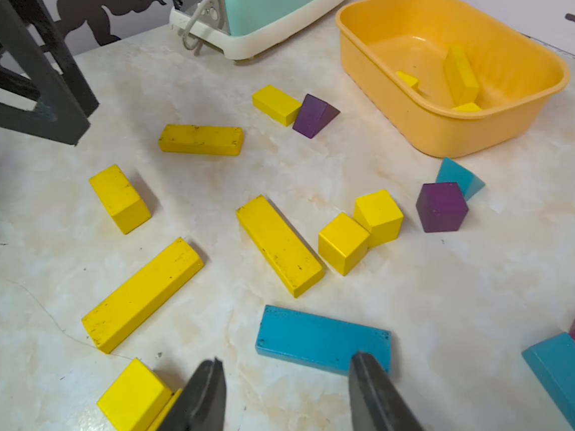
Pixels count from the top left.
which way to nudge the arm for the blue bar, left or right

right

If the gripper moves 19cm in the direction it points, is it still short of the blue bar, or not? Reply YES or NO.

NO

